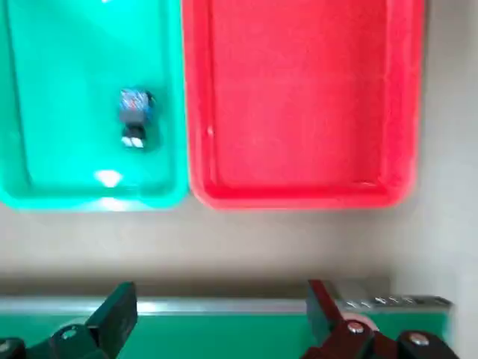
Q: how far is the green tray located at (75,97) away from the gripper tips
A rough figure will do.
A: Around 14 inches
